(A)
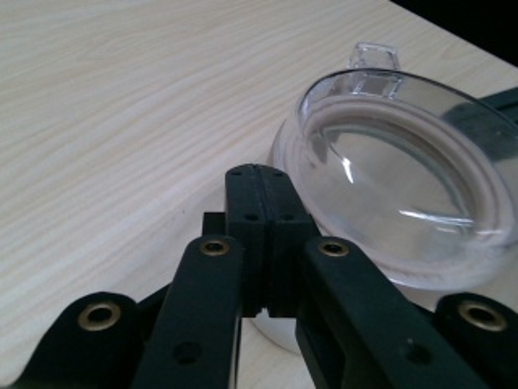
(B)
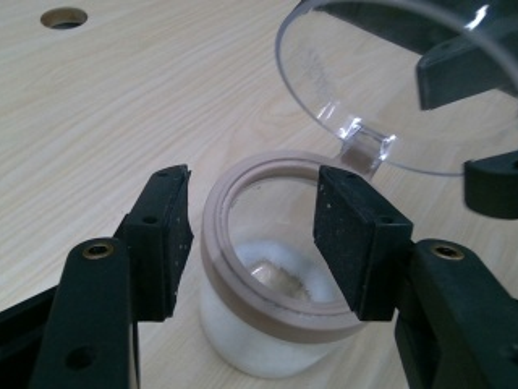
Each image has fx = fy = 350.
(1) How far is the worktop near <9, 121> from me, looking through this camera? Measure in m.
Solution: The distance from the camera to the worktop near <9, 121> is 0.27 m.
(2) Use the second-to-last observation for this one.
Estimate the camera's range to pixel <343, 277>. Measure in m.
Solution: From where the picture was taken, pixel <343, 277> is about 0.07 m away.
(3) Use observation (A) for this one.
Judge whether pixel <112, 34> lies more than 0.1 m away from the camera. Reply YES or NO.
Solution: YES
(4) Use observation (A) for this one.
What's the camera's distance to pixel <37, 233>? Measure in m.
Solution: From the lens, pixel <37, 233> is about 0.18 m away.
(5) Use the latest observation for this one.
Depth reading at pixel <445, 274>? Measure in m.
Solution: Along the camera's viewing axis, pixel <445, 274> is 0.07 m out.
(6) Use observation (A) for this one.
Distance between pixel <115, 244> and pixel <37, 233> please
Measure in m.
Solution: The estimated distance from pixel <37, 233> to pixel <115, 244> is 0.04 m.
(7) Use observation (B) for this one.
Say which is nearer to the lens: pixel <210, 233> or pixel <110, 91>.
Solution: Between pixel <110, 91> and pixel <210, 233>, the nearer to the camera turns out to be pixel <210, 233>.
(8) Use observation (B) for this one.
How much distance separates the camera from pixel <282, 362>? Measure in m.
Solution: The camera is separated from pixel <282, 362> by 0.17 m.
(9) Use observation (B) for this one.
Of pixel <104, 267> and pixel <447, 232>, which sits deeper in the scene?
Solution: Of pixel <104, 267> and pixel <447, 232>, the more remote from the camera is pixel <447, 232>.
